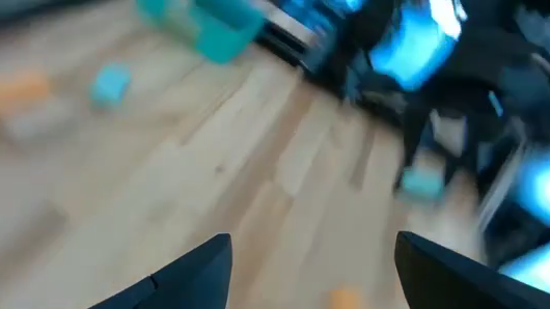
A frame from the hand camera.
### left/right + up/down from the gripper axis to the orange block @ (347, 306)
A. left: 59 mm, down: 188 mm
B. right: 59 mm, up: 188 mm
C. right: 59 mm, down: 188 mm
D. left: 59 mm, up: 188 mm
C.

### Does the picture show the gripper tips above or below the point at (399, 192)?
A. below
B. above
A.

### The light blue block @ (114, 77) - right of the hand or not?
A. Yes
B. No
B.

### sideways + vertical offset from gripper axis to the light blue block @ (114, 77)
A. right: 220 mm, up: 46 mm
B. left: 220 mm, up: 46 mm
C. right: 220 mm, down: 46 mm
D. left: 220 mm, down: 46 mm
B.

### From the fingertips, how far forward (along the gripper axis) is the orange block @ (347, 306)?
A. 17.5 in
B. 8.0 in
B.

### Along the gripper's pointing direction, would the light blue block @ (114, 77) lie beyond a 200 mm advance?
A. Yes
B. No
A.

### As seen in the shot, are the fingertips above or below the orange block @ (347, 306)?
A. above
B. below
A.

